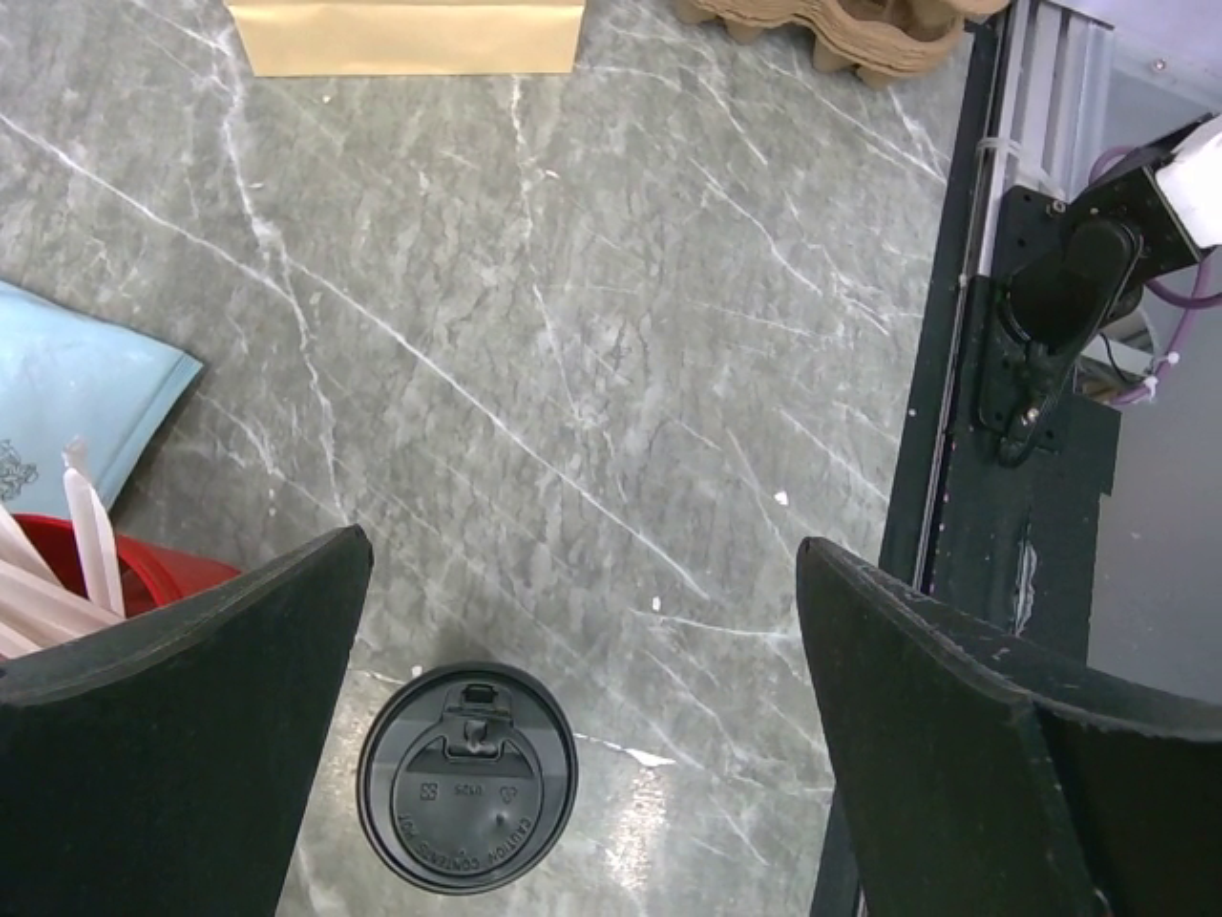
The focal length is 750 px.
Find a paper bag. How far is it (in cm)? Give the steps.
Position in the image: (291, 37)
Opposite edges: (243, 38), (577, 38)
Apparent size = 577 - 243 = 334 px
Actual size ≈ 20.7 cm
Depth = focal length * actual size / apparent size = 750 * 20.7 / 334 = 46.5 cm
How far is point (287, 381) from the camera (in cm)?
44.0
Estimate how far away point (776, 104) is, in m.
0.548
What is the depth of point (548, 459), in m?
0.457
